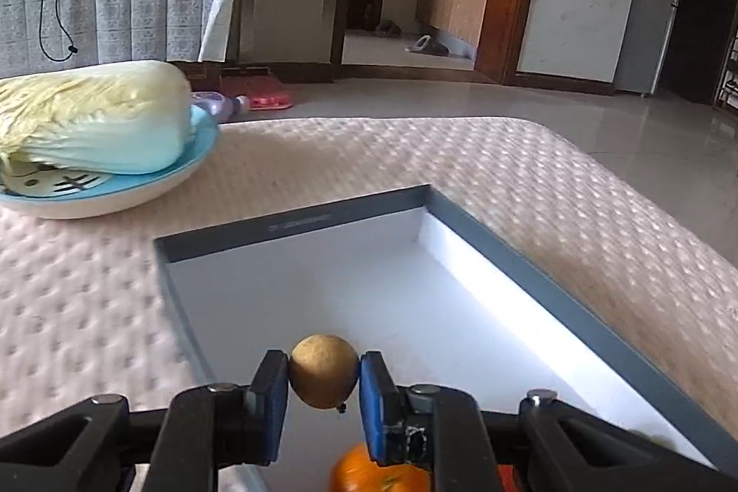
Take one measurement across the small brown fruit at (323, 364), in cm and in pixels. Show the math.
Real size ≈ 2.0 cm
Opposite edges: (323, 334), (323, 409)
Apparent size = 409 - 334 = 75 px
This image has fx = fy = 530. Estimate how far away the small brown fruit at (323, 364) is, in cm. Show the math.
Distance = focal length · real size / apparent size = 530 · 2.0 / 75 = 14.1 cm
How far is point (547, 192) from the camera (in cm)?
43.7
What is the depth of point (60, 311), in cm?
26.0
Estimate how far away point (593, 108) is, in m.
2.556
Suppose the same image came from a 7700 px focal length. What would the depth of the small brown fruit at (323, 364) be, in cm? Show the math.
Distance = focal length · real size / apparent size = 7700 · 2.0 / 75 = 205.3 cm
